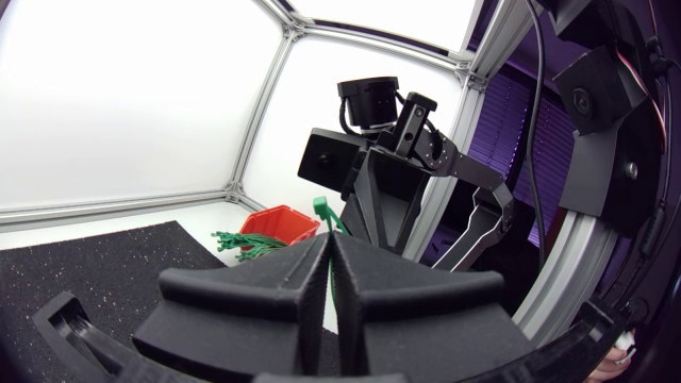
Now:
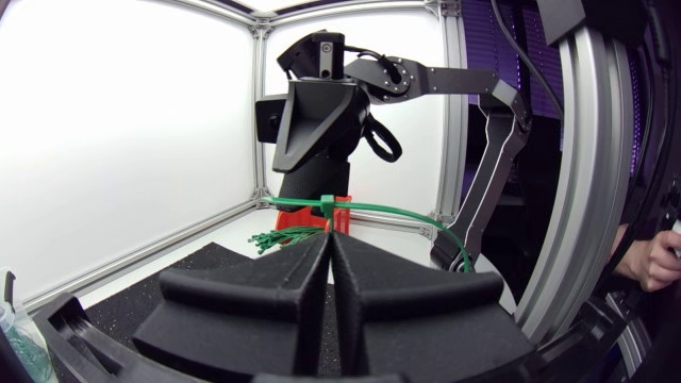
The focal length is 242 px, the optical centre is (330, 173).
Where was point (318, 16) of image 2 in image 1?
[353, 41]
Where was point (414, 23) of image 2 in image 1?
[439, 82]
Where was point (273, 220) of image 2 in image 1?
[240, 220]
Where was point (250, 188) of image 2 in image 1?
[225, 180]
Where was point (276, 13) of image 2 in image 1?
[314, 21]
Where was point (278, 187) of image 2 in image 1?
[251, 187]
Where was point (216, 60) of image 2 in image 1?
[241, 44]
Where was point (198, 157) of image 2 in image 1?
[188, 133]
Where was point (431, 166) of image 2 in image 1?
hidden
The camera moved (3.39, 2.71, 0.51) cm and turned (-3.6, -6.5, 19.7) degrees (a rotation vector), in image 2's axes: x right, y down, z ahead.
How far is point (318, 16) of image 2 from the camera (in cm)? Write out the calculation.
Same point in image 1: (353, 41)
Lens distortion: too large to triangulate
Estimated depth ≈ 75.2 cm
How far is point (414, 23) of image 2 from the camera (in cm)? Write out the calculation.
Same point in image 1: (439, 82)
Lens distortion: too large to triangulate
Estimated depth ≈ 64.9 cm
